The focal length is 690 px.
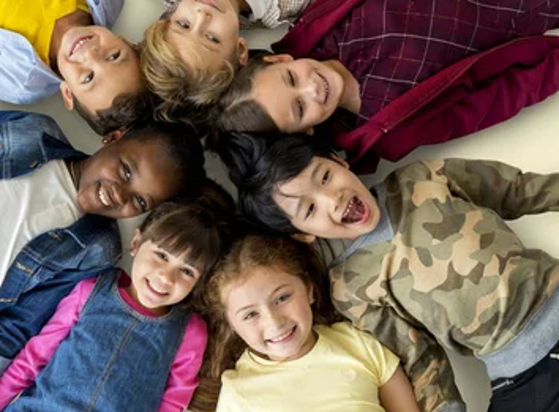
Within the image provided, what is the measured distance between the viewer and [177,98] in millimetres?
1181

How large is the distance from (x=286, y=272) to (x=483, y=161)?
1.31 feet

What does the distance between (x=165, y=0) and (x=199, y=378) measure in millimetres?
719

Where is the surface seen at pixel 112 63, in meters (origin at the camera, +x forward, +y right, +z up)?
(1.16, -0.29, 0.25)

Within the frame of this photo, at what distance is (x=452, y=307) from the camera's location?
3.78 feet

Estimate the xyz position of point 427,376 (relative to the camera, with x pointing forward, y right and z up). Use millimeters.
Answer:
(1210, 249, -289)

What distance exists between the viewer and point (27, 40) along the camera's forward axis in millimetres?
1207

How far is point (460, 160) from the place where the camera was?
4.05ft

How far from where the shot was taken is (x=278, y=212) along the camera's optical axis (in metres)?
1.14

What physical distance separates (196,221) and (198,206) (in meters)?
0.05

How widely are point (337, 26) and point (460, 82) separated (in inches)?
9.5

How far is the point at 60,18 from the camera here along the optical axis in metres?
1.24

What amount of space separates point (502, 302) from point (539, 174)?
0.83ft

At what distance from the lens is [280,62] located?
3.91 feet

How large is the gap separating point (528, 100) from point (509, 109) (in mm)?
40

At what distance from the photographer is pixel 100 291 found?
122 cm

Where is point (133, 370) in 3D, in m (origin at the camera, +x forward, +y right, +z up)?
(1.18, -0.25, -0.28)

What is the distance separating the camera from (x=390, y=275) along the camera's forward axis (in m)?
1.18
